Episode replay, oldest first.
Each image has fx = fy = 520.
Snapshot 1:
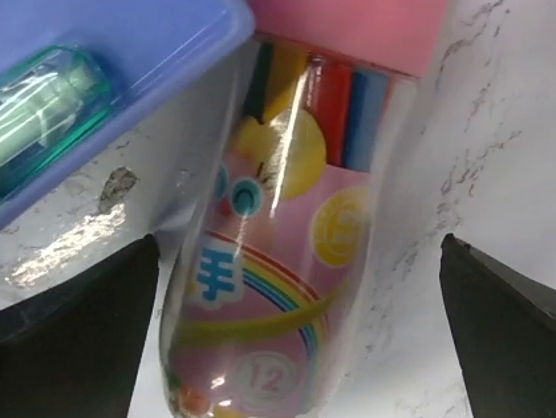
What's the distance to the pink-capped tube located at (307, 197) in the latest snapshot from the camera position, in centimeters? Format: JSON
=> {"result_cm": 10.9}
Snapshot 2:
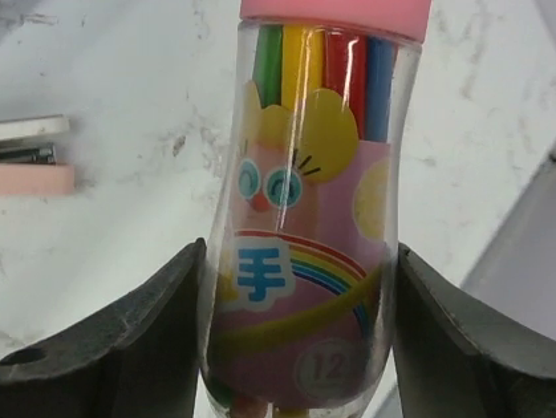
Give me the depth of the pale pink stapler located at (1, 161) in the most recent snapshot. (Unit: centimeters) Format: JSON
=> {"result_cm": 26.1}
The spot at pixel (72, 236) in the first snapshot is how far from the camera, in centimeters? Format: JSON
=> {"result_cm": 15.4}
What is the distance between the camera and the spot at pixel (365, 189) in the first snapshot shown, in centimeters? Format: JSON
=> {"result_cm": 11.4}
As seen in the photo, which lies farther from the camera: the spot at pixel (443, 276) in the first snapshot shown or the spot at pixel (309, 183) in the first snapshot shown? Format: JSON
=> {"result": "spot at pixel (443, 276) in the first snapshot shown"}
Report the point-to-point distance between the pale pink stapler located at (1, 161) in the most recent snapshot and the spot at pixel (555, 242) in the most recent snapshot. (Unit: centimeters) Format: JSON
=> {"result_cm": 49.7}
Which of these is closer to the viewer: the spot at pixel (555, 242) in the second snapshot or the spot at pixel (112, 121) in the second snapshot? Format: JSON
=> {"result": "spot at pixel (112, 121) in the second snapshot"}
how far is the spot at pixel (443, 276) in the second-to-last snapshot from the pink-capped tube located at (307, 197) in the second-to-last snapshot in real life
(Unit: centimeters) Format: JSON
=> {"result_cm": 6.2}
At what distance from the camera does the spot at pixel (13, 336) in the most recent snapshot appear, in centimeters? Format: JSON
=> {"result_cm": 29.7}
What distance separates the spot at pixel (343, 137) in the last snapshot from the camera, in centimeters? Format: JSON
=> {"result_cm": 10.2}
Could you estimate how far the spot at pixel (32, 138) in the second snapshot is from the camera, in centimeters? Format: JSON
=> {"result_cm": 27.2}
